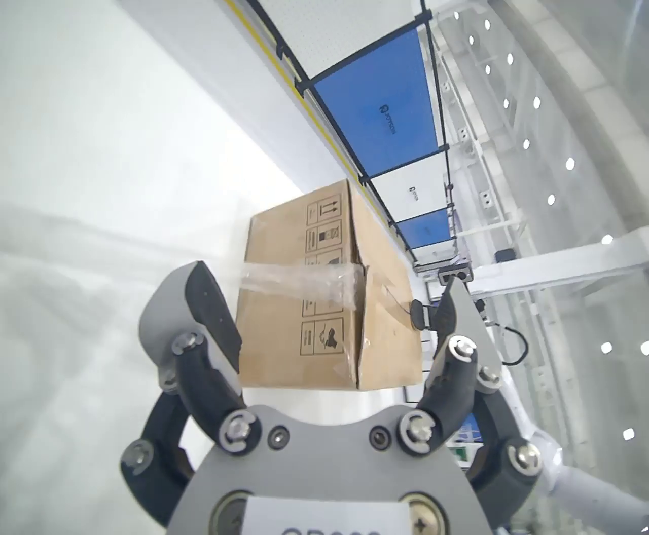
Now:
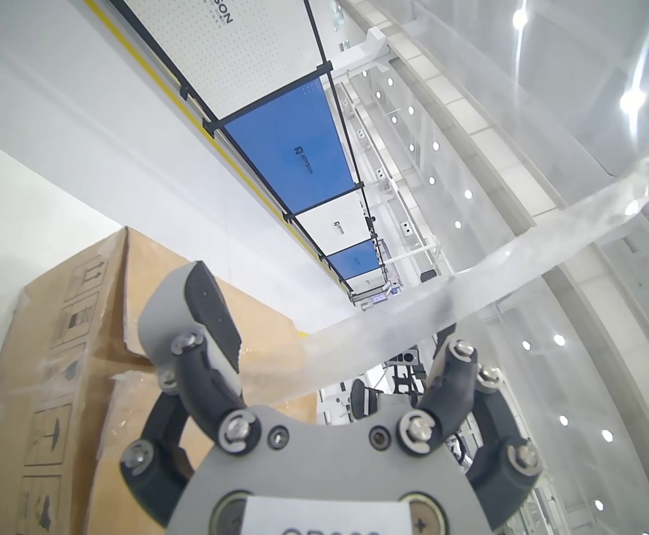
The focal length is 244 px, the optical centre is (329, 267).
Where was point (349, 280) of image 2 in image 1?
[415, 250]
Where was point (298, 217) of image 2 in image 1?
[373, 180]
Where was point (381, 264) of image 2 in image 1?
[453, 237]
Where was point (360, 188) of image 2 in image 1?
[443, 151]
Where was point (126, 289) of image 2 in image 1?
[355, 221]
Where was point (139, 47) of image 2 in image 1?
[242, 8]
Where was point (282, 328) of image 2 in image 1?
[404, 272]
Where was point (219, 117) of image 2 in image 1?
[310, 76]
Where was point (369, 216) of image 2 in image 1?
[448, 183]
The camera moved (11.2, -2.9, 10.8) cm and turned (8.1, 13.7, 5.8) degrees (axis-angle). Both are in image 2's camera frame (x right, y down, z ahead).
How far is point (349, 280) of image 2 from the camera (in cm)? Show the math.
In image 1: (415, 250)
Lens distortion: small
With the camera's turn undone = (415, 250) rotated by (-8.1, -13.7, -5.8) degrees = (353, 279)
Shift in x = 353 − 349 = 4 px, too small to triangulate
Estimated depth ≈ 492.4 cm
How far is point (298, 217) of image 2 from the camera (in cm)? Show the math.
In image 1: (373, 180)
Lens distortion: small
With the camera's turn undone = (373, 180) rotated by (-8.1, -13.7, -5.8) degrees = (307, 217)
Shift in x = 307 − 298 = 9 px, too small to triangulate
Estimated depth ≈ 319.7 cm
